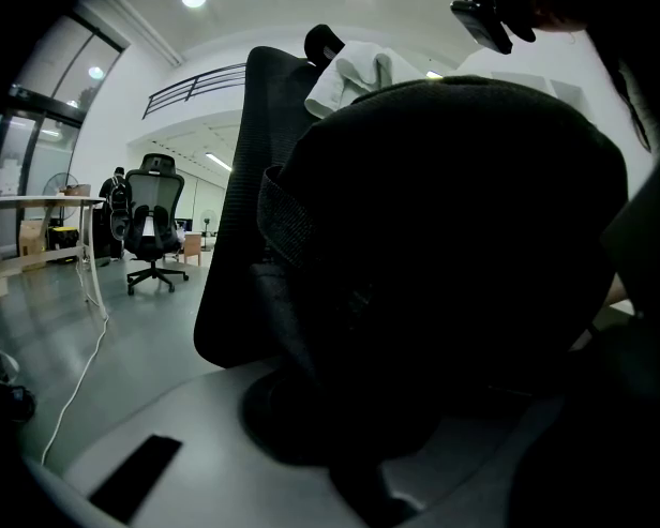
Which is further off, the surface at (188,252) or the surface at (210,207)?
surface at (210,207)
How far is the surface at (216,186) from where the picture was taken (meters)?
4.81
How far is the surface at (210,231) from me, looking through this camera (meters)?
4.98
